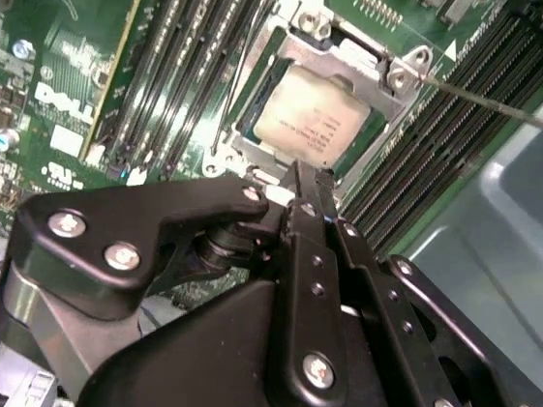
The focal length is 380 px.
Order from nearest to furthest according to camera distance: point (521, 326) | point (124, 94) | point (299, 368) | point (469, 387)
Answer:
point (299, 368) → point (469, 387) → point (521, 326) → point (124, 94)

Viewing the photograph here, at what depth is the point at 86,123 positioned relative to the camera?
7.09 inches

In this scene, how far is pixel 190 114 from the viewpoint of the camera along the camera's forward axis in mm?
176

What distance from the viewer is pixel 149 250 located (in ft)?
0.24

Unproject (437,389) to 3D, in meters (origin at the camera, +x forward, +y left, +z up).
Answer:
(0.071, -0.031, -0.035)

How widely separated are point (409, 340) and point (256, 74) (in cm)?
12.6

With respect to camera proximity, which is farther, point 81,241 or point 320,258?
point 320,258

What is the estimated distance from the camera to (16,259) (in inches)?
2.69

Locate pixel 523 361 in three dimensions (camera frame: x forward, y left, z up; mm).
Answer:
(135, -91, -57)

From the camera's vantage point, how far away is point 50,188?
0.650 feet

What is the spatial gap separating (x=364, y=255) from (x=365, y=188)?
3.48 inches

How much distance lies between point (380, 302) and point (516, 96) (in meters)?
0.14

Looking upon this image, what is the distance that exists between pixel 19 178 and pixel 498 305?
0.758 feet

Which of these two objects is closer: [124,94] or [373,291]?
[373,291]

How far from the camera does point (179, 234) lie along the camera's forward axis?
9.3 centimetres

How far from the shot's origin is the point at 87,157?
0.541 feet

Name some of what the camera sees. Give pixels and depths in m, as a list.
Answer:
- thin lever rod [493, 104]: 0.123 m
- cpu [309, 121]: 0.172 m

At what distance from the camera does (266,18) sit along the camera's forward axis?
0.16 meters
